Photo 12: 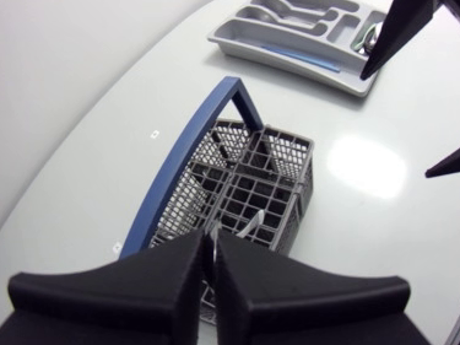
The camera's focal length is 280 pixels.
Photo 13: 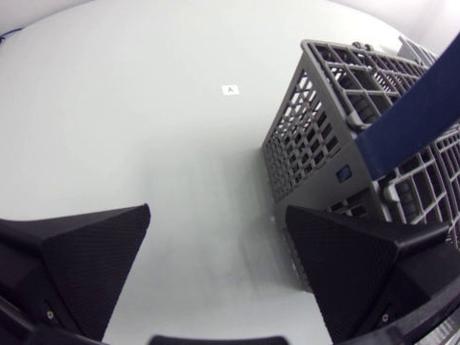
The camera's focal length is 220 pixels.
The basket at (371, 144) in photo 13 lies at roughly 6.7 cm from the camera.
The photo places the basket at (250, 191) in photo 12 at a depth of 28.8 cm.
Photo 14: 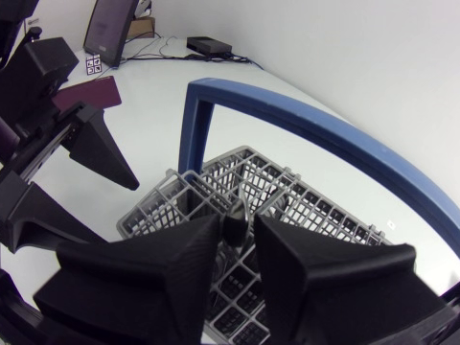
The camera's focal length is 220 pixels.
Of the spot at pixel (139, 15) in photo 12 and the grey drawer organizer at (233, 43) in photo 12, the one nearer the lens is the grey drawer organizer at (233, 43) in photo 12.
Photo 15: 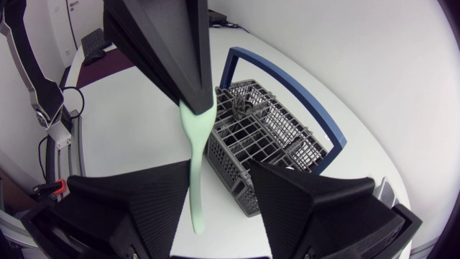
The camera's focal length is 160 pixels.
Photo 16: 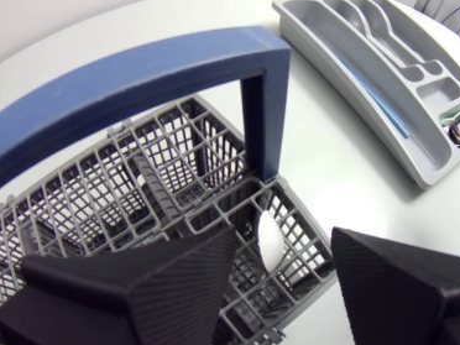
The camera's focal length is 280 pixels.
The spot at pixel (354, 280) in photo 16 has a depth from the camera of 7.8 cm.
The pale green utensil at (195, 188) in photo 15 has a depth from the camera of 9.9 cm.
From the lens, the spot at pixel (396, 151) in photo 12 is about 37.9 cm away.
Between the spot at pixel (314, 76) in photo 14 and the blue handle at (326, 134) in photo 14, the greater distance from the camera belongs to the spot at pixel (314, 76) in photo 14.
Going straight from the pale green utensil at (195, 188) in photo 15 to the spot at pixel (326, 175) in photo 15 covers 37.7 cm.
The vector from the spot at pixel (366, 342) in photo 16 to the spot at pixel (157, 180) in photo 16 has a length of 13.3 cm.
